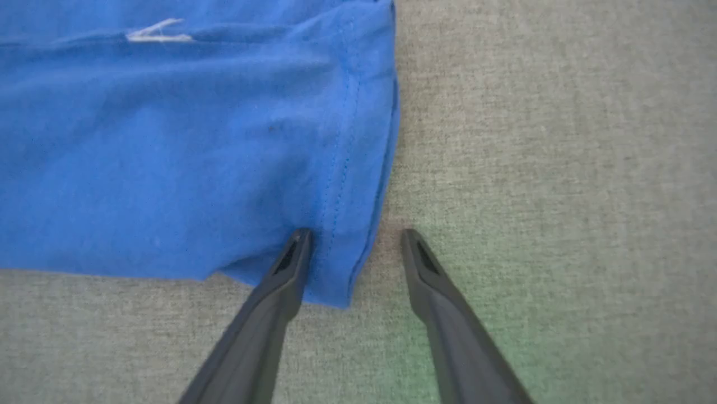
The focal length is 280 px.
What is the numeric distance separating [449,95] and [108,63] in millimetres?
132

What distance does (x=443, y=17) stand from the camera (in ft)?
0.36

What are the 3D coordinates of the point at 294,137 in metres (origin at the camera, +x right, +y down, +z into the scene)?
(-0.022, -0.022, 0.096)

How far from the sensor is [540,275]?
94mm

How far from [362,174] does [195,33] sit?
0.08 meters

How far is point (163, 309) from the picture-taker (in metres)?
0.10

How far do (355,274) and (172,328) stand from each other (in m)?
0.07

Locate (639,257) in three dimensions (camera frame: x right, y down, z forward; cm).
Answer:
(10.1, 2.0, 9.4)

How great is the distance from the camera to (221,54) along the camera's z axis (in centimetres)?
10.2

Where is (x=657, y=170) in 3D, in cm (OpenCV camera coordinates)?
(11.4, -1.1, 9.9)

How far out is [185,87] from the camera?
0.10 meters

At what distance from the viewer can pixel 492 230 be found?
0.317 feet

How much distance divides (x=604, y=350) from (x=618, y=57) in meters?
0.11

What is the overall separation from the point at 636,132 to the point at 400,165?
0.305 feet

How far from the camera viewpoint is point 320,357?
97 millimetres

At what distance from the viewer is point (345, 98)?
9.6 centimetres

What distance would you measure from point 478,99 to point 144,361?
15.8 cm

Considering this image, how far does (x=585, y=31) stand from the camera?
110mm
